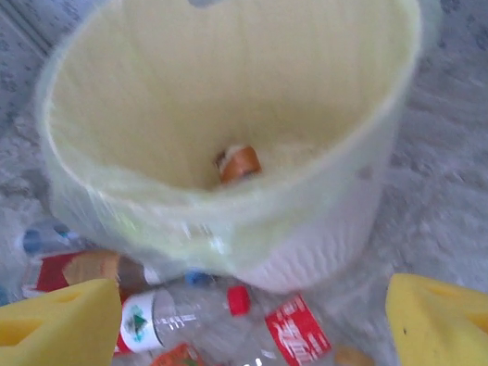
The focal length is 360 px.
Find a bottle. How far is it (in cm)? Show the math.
Pixel: (162, 318)
Opposite edges: (172, 285), (186, 340)
Size in the image = sqrt((186 - 172)^2 + (340 - 285)^2) = 57 px
Physical size: about 6.3 cm
Distance from the camera = focal length * physical size / size in the image = 360 * 6.3 / 57 = 39.8 cm
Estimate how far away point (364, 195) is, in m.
0.251
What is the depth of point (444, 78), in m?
0.534
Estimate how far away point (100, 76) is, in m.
0.313
